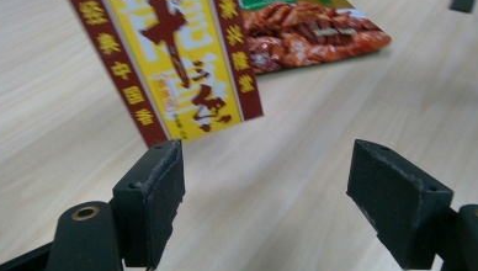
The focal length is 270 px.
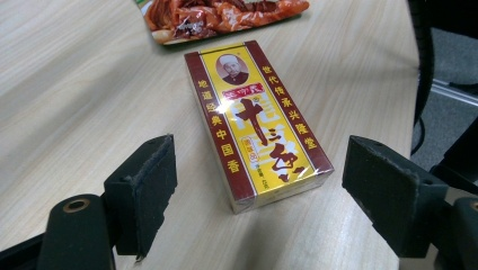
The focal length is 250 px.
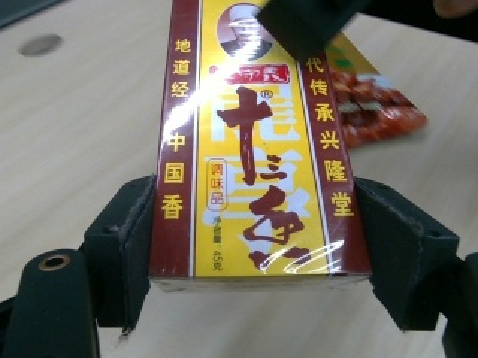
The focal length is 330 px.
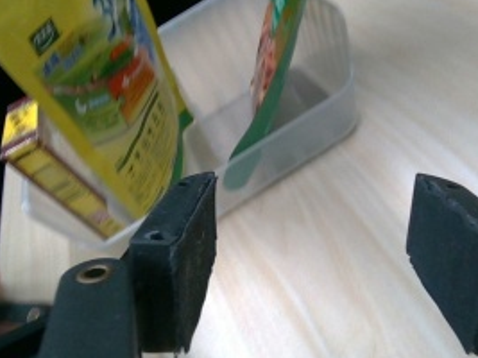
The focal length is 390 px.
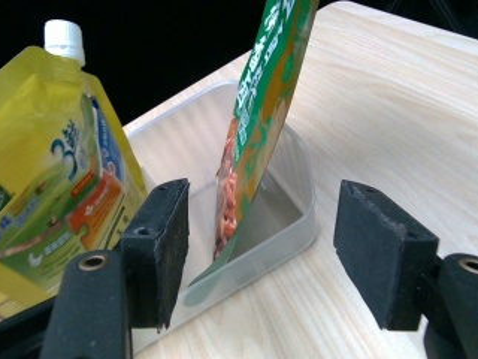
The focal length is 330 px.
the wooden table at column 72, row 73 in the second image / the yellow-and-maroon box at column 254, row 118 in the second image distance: 6.3 in
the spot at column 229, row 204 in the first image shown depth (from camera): 6.6 in
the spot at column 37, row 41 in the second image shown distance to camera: 8.7 in
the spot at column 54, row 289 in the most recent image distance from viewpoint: 6.8 in
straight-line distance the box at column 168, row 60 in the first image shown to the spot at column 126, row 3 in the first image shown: 1.2 in
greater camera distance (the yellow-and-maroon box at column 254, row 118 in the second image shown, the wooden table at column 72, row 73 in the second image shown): The wooden table
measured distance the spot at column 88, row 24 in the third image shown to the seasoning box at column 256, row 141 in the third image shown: 16.0 in
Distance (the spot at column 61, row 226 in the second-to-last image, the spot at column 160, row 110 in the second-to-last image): 4.0 in
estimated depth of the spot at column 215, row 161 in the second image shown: 6.4 in
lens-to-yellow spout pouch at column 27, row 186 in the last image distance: 6.1 in
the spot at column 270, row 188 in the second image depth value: 5.0 in
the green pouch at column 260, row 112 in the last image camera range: 6.5 in
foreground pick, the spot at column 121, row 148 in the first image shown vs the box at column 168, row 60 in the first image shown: The box at column 168, row 60 in the first image shown
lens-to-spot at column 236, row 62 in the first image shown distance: 5.5 in
